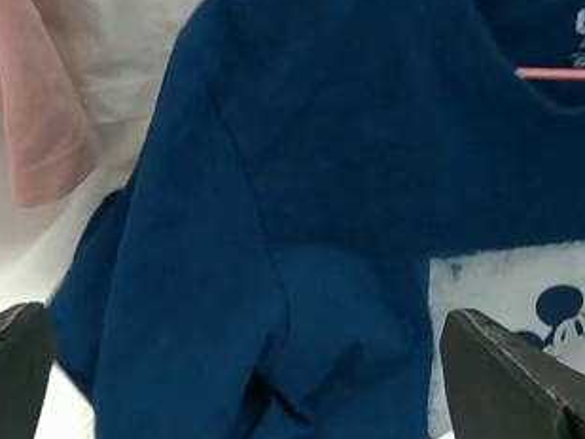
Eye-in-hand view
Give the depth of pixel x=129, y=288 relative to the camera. 37.0 cm.
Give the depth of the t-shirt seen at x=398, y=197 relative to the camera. 38.2 cm.
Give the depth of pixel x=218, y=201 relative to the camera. 37.1 cm.
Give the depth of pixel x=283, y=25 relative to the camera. 32.9 cm.
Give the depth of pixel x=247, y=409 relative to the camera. 40.7 cm.
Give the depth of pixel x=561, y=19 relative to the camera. 33.2 cm.
